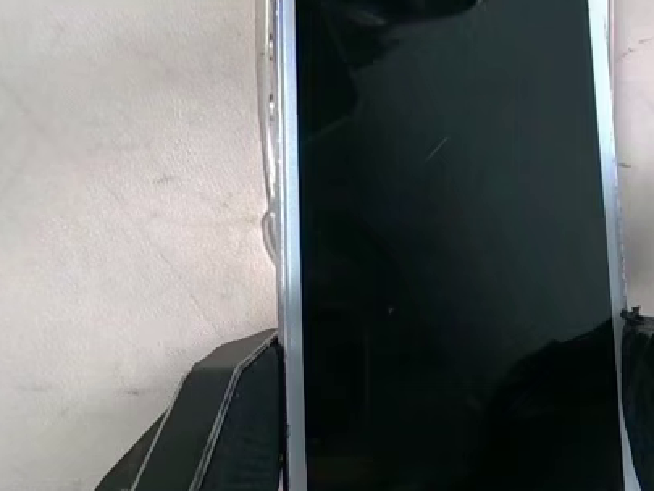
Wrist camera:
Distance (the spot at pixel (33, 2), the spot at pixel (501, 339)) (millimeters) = 90
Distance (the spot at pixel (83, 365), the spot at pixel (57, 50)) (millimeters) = 50
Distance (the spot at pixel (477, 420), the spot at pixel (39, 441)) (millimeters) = 68
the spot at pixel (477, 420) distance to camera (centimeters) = 8.9
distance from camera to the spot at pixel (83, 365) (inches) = 4.1
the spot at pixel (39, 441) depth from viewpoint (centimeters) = 10.1
